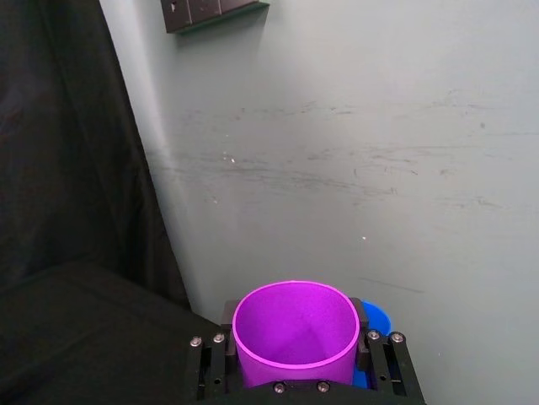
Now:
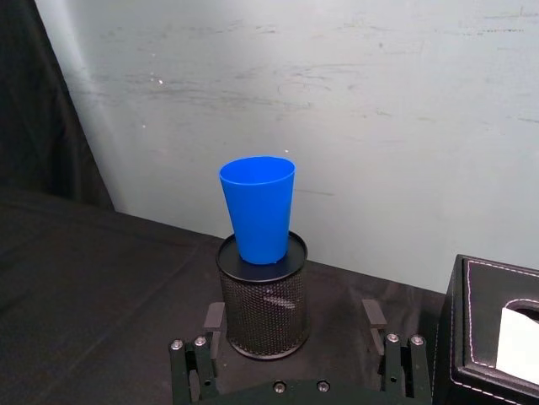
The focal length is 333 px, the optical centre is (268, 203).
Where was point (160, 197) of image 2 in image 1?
[227, 272]
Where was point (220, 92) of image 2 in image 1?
[291, 172]
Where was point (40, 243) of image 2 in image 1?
[97, 340]
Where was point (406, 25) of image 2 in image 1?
[517, 103]
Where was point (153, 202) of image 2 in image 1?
[221, 276]
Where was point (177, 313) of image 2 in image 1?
out of view
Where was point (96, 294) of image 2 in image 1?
out of view
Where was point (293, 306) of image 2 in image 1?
out of view
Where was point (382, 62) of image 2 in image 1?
[485, 144]
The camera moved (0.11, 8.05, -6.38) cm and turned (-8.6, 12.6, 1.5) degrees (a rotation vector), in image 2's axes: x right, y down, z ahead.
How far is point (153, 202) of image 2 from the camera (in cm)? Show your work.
Match in image 1: (221, 276)
Lens distortion: small
Without the rotation = (221, 276) rotated by (8.6, -12.6, -1.5) degrees = (146, 230)
Shift in y = 230 - 202 = 28 px
Pixels from centre = 230 - 203 = 27 px
Depth = (focal length * move down - pixels from centre * move ahead) / shift = (333 * 8.05 - 27 * (-6.38)) / 28 = (2680.65 - (-172.26)) / 28 = 2852.91 / 28 = 101.9 cm
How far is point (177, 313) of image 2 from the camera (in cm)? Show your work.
Match in image 1: out of view, so can't triangulate
Estimated depth: about 37.1 cm
